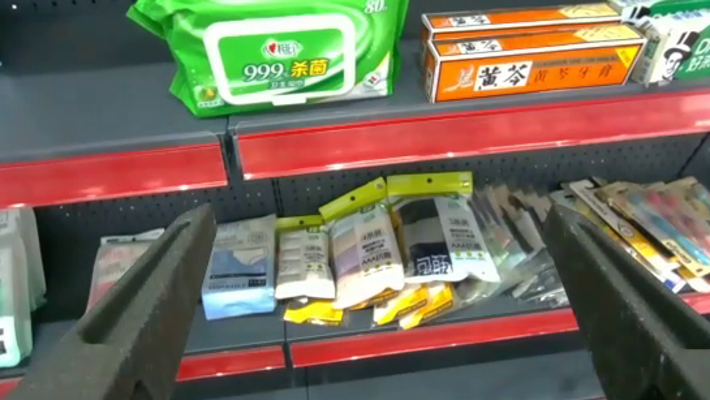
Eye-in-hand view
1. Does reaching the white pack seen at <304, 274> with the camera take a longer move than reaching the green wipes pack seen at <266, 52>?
yes
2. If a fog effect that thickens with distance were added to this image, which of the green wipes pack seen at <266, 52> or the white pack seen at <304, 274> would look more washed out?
the white pack
